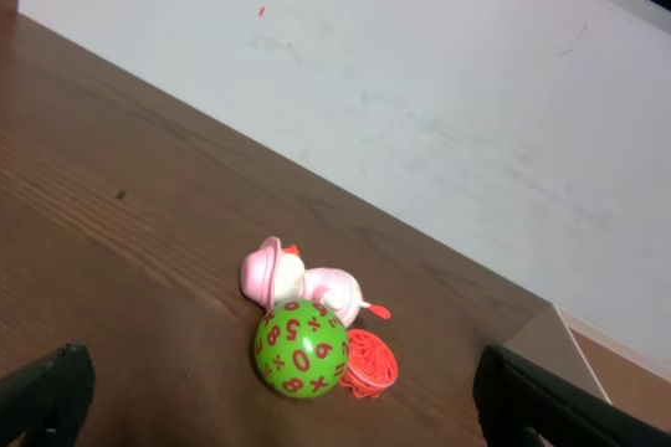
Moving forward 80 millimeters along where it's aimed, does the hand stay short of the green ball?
yes
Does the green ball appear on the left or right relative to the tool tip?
right
